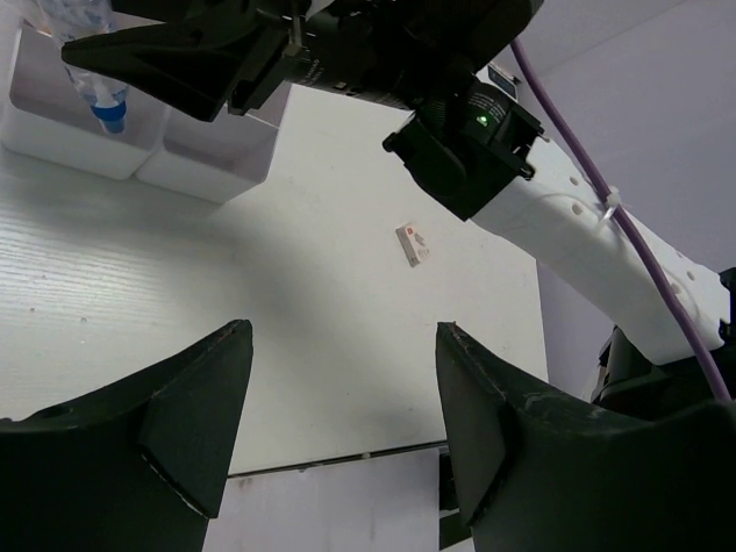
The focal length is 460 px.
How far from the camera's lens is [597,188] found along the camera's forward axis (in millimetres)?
313

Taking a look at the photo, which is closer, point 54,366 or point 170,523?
point 170,523

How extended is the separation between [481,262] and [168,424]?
0.719 metres

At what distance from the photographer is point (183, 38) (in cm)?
22.2

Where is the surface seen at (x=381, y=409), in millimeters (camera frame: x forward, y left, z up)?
(553, -17, -162)

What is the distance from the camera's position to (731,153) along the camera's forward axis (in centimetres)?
74.5

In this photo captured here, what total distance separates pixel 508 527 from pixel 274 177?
0.471 m

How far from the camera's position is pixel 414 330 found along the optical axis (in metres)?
0.619

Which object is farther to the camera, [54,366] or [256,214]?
[256,214]

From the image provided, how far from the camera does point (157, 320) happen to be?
15.42 inches

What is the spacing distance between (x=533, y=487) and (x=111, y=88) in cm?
31.4

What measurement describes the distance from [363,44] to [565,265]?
0.199 m

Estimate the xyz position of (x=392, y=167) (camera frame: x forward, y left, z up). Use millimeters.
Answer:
(647, -34, 152)

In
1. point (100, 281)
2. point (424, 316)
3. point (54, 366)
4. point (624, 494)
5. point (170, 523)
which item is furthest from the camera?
point (424, 316)

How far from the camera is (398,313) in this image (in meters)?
0.602

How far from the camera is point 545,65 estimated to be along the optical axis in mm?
982

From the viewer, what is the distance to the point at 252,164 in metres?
0.425

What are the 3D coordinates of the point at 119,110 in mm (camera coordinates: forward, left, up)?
(299, 166, 110)

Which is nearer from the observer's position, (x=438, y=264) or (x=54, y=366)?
(x=54, y=366)

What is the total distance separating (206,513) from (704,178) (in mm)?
918

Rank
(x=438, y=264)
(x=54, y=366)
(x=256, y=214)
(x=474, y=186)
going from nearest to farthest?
(x=474, y=186) → (x=54, y=366) → (x=256, y=214) → (x=438, y=264)

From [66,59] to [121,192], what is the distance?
17.0 cm

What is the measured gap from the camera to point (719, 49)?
30.67 inches
